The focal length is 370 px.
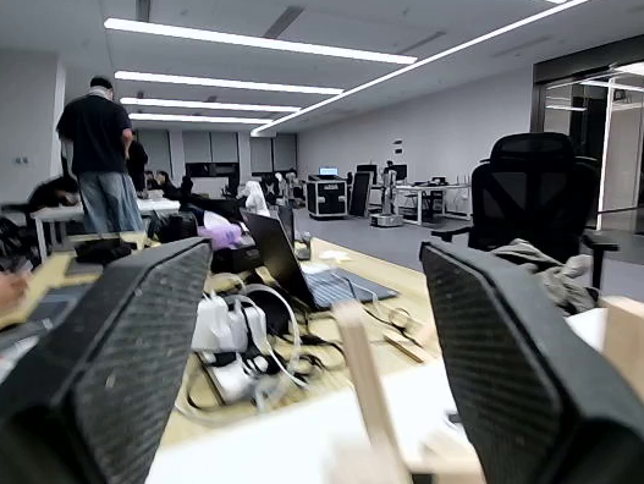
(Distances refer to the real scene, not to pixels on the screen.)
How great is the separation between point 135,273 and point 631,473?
0.08 meters

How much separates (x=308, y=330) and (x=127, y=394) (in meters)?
0.72

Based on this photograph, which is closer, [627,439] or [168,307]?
[627,439]

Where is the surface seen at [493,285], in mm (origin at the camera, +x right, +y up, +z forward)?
(31, -8, 68)

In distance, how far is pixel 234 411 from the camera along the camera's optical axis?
519mm

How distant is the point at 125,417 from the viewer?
2.42 inches

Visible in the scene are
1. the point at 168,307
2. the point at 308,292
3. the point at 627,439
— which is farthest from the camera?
the point at 308,292

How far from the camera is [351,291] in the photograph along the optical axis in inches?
38.80

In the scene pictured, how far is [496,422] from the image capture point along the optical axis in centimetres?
6.5

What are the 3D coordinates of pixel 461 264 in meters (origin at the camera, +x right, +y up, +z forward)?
(0.029, -0.005, 0.077)

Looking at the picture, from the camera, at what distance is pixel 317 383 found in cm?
58.4

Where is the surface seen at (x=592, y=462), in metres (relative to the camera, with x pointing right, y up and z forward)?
(0.035, -0.028, 0.048)

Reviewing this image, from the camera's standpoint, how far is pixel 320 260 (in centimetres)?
142.8

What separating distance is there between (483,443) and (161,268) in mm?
70

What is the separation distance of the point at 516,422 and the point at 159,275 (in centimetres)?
6.8

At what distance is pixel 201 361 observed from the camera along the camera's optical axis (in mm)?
646

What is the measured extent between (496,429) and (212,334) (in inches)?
23.23

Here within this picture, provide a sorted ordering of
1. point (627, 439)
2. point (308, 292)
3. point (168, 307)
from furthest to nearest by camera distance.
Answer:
point (308, 292)
point (168, 307)
point (627, 439)

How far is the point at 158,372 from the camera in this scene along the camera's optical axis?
72 millimetres

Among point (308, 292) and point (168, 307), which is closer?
point (168, 307)

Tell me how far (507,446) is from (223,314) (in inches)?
23.61

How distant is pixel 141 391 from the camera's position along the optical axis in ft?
0.22
